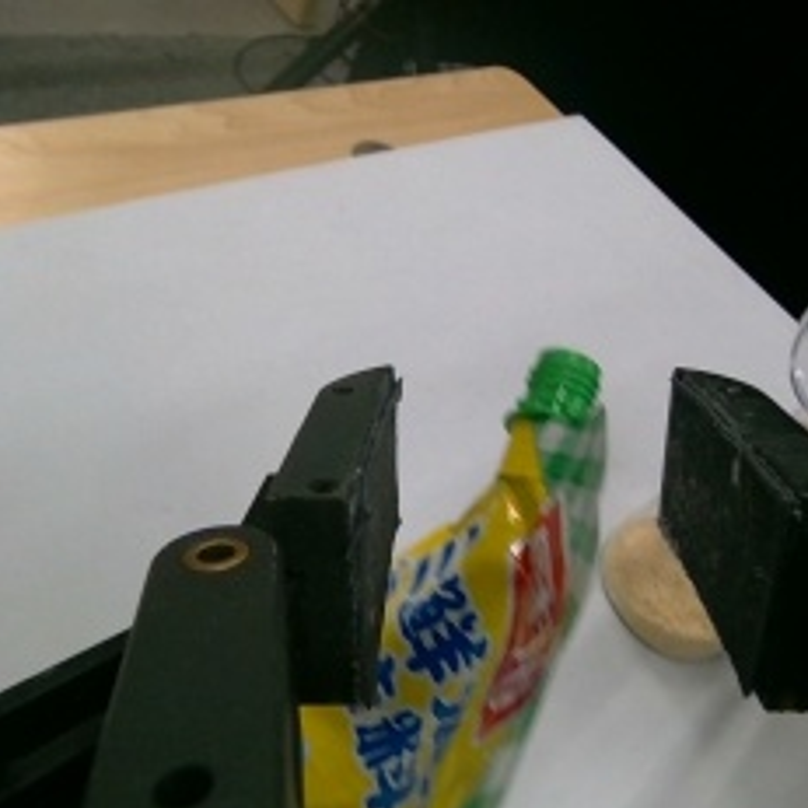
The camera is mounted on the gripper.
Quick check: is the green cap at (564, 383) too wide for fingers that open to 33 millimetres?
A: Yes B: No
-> B
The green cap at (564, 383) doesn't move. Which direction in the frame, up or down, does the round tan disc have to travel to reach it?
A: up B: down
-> A
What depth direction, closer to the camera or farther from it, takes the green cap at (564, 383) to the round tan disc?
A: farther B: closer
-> A
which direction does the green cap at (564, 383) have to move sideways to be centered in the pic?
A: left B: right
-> A
